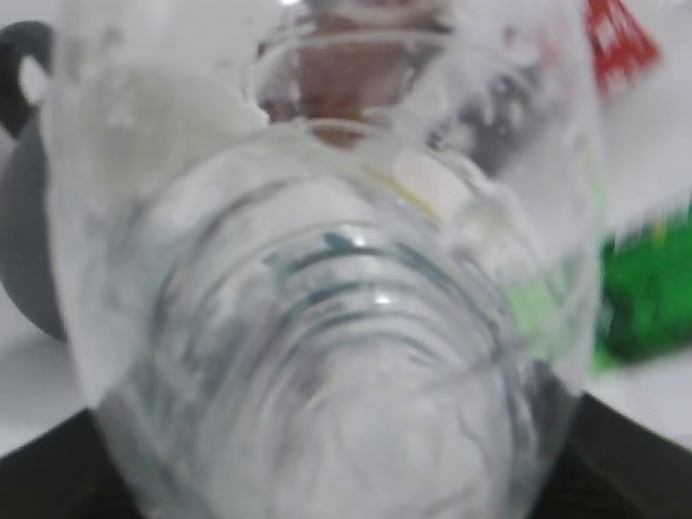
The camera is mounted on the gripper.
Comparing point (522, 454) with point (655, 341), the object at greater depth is point (655, 341).
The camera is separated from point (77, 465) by 7 cm.
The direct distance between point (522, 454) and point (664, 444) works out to 2 cm.
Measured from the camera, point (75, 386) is 18 cm away.
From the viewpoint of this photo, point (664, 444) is 7 cm away.
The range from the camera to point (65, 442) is 7 cm.
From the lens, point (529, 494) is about 7 cm away.
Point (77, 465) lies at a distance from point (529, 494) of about 6 cm.
